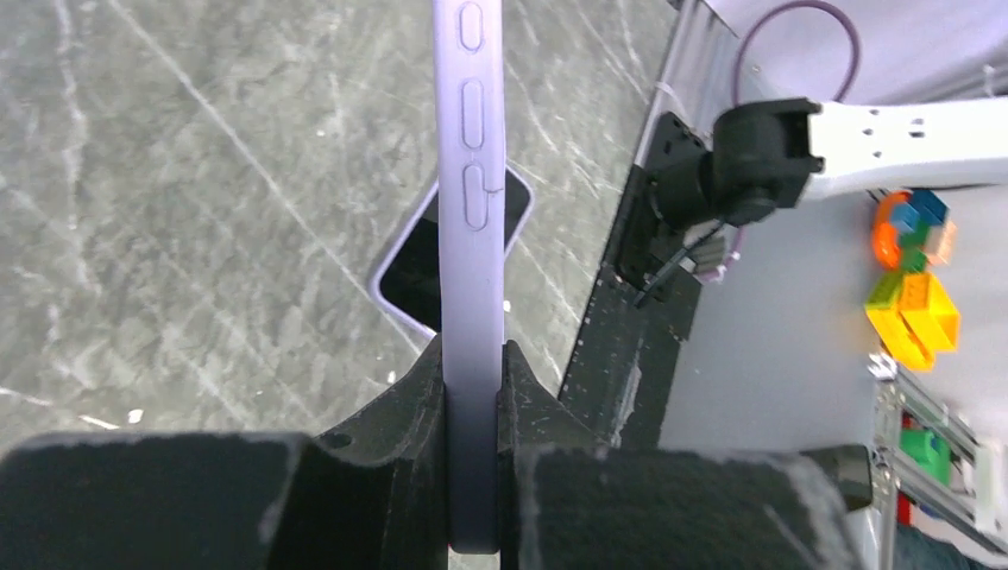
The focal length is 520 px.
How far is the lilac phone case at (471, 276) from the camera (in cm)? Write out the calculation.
Actual size ≈ 1.1 cm
Endpoints: (442, 277), (502, 275)
Size in the image = √((502 - 442)² + (277 - 275)²) = 60 px
Distance from the camera = focal length × actual size / size in the image = 520 × 1.1 / 60 = 9.5 cm
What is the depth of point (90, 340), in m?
0.27
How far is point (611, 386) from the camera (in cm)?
44.5
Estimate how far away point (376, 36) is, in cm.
38.0
